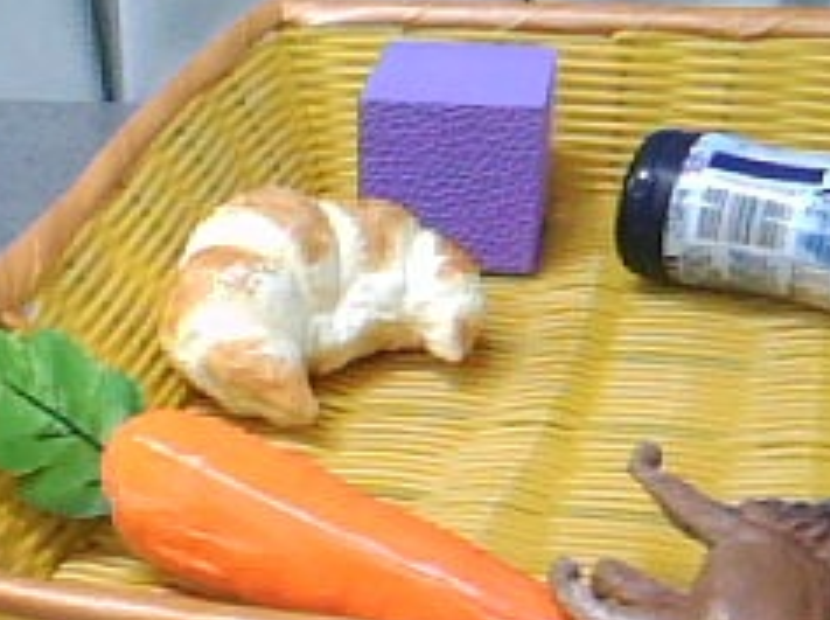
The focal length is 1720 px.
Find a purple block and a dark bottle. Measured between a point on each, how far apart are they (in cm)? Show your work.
Purple block: at (460, 145), depth ~ 55.8 cm
Dark bottle: at (761, 215), depth ~ 52.5 cm
Difference in the image plane ~ 8.9 cm
Depth difference = 55.8 - 52.5 = 3.3 cm
Total distance = sqrt(difference in the image plane**2 + depth difference**2) = sqrt(8.9**2 + 3.3**2) = 9.5 cm
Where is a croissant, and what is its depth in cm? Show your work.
Location: (306, 285)
Edge pixels: (174, 292), (476, 333)
Apparent span = sqrt((476 - 174)**2 + (333 - 292)**2) = 305 px
True span ~ 9.3 cm
Depth = focal length * true span / apparent span = 1720 * 9.3 / 305 = 52.4 cm
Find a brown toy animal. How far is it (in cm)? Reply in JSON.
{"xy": [775, 590], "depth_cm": 36.4}
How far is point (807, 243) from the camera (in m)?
0.518
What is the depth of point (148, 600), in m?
0.336
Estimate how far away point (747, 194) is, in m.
0.528
